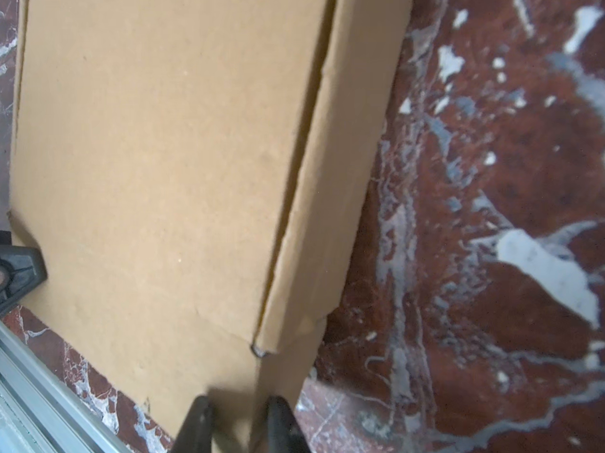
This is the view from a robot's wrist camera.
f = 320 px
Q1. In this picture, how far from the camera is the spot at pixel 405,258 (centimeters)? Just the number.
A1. 11.6

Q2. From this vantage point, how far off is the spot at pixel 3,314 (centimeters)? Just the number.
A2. 12.1

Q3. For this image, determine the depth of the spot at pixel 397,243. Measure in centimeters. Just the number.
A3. 11.7

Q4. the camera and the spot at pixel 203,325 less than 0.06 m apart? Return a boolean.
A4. False

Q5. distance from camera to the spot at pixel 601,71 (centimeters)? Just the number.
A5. 9.8

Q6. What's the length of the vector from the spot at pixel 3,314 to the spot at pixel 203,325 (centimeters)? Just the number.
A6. 10.9

